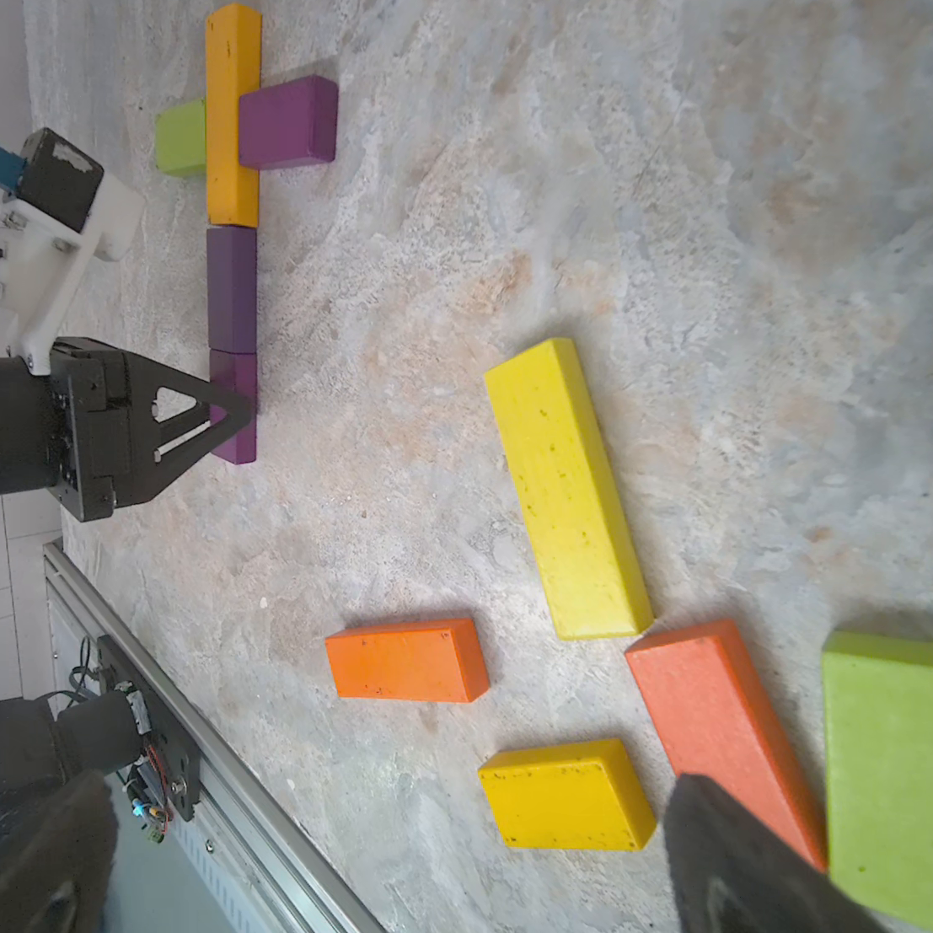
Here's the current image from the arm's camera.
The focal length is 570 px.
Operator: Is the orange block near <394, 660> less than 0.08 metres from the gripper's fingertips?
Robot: nope
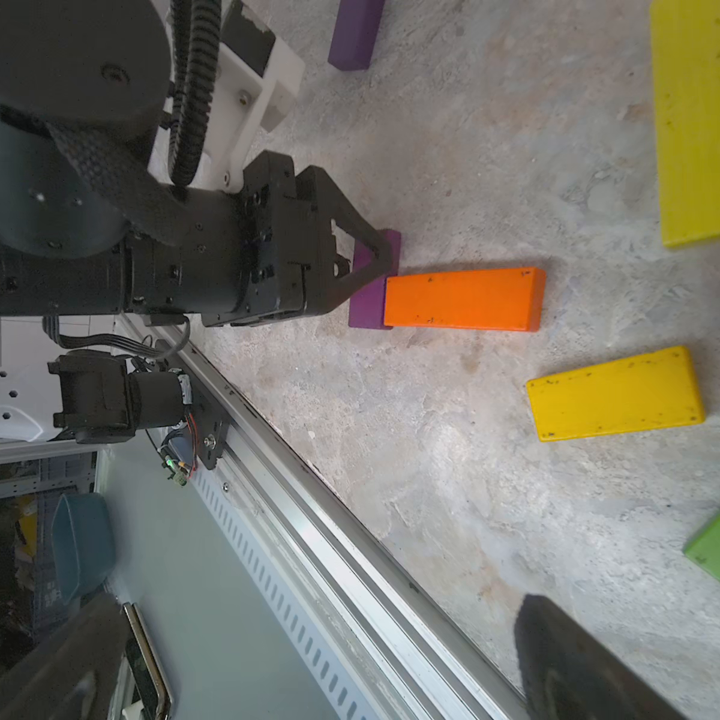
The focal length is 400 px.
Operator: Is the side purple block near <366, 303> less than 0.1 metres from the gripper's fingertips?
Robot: nope
